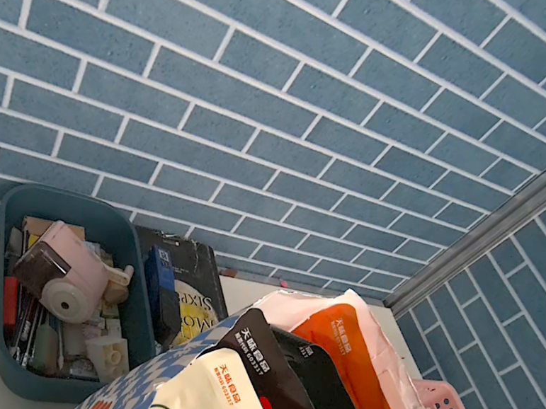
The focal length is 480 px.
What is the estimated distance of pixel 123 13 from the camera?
1.515ft

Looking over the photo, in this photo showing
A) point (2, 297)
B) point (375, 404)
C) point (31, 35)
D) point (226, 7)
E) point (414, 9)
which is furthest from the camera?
point (414, 9)

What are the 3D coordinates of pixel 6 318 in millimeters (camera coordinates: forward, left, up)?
(423, 266, -104)

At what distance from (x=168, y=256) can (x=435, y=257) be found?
552 millimetres

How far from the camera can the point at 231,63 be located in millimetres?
542

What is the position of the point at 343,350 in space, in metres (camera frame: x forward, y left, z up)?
(0.311, -0.043, -0.090)

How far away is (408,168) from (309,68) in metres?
0.25

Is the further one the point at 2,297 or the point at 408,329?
the point at 408,329

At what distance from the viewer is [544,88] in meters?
0.73

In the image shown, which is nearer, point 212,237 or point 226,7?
point 226,7

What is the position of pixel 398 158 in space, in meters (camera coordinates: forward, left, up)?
(0.734, -0.162, 0.050)

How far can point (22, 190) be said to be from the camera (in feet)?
1.70

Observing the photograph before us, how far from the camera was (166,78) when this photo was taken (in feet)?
1.72

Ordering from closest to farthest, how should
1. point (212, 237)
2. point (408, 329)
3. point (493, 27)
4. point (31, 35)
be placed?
point (31, 35)
point (493, 27)
point (212, 237)
point (408, 329)

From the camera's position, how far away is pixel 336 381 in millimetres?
283

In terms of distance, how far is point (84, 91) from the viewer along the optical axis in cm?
49.8

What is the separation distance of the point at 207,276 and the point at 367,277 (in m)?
0.37

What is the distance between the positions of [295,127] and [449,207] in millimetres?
346

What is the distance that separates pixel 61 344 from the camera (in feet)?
1.47

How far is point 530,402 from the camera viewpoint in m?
0.80

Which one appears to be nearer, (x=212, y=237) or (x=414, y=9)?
(x=414, y=9)

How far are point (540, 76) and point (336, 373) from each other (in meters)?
0.56

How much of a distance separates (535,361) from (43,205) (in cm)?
76.2
